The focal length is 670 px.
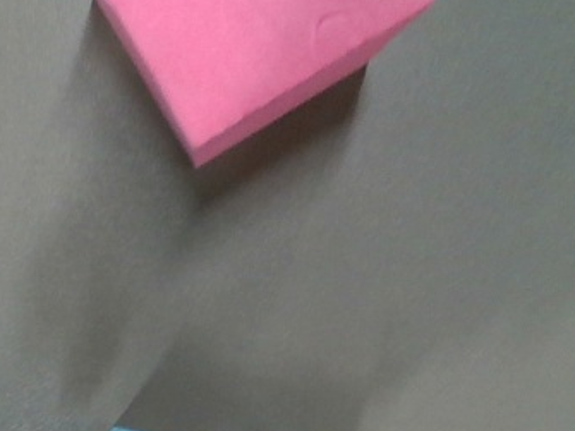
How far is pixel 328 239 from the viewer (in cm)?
20.2

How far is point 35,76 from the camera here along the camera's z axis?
0.625 ft

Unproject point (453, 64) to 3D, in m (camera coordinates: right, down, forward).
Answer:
(0.047, -0.043, 0.206)

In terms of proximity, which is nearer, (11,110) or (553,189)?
(11,110)

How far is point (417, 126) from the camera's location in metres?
0.205

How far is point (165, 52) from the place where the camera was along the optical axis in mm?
140

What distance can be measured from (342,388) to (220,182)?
0.238 ft

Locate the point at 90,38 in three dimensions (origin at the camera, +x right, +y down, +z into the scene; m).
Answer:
(-0.057, -0.051, 0.192)

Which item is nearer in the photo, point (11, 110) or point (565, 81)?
point (11, 110)

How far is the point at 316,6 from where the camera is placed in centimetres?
14.3

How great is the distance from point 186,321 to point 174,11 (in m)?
0.094

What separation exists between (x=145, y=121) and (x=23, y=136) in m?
0.036

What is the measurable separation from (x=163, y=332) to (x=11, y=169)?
2.63 inches

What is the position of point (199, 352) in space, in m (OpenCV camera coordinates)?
(-0.027, 0.042, 0.198)

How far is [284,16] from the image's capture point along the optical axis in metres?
0.142

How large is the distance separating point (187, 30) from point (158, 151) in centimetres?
6.1

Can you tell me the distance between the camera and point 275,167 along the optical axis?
20.0 cm

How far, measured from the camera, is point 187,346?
0.647 feet

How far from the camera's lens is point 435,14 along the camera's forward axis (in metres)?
0.205

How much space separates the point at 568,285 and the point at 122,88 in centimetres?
14.5
